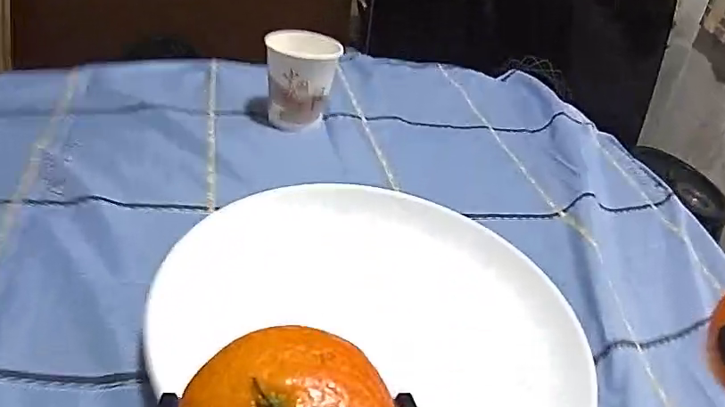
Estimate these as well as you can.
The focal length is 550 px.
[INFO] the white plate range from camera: 34.5 cm.
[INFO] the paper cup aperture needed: 6.0 cm.
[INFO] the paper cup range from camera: 46.4 cm.
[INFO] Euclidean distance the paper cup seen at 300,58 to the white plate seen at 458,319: 27.1 cm.
